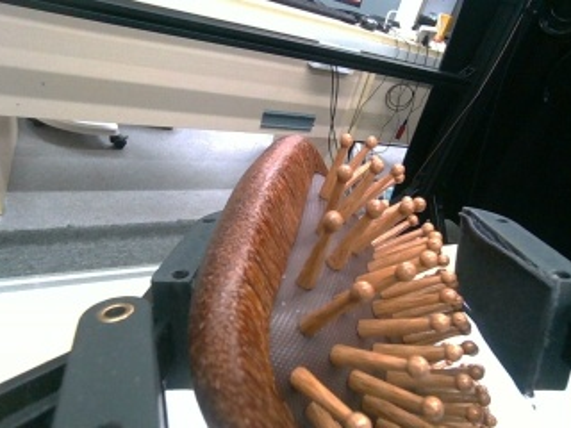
the surface at <70, 309> → the surface at <327, 59> length (cm): 86.0
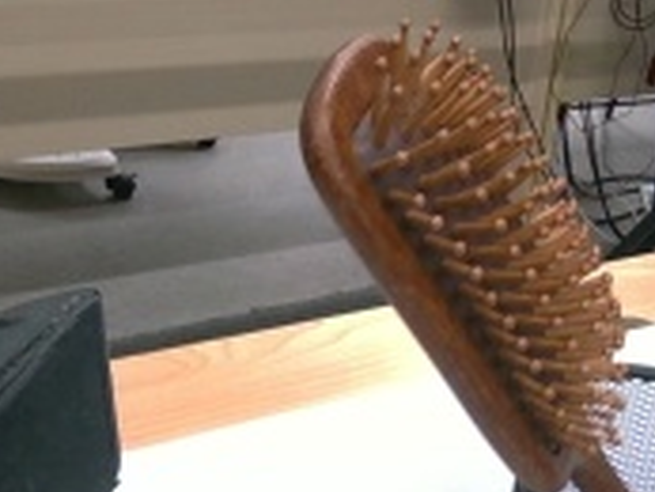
the surface at <123, 100> → the surface at <194, 157> length (cm): 74.9
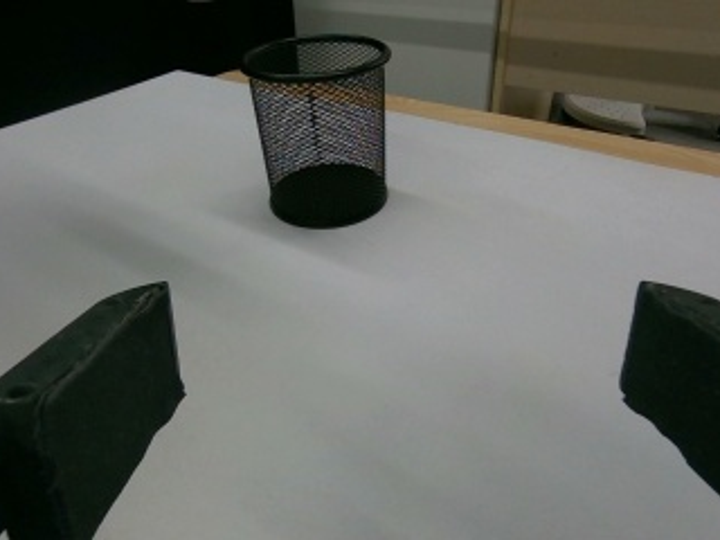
the surface at <631, 237> → the surface at <500, 388> length (cm): 14.8
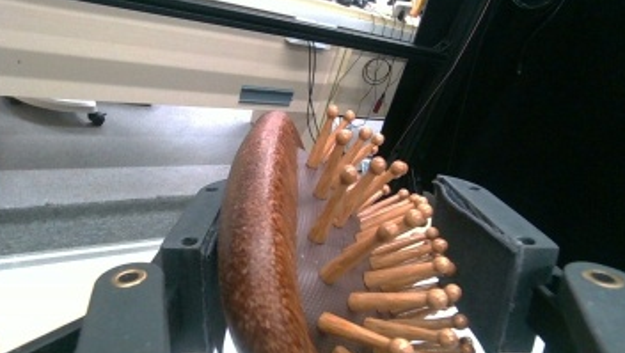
the surface at <528, 116> → the surface at <63, 176> length (cm): 157.6
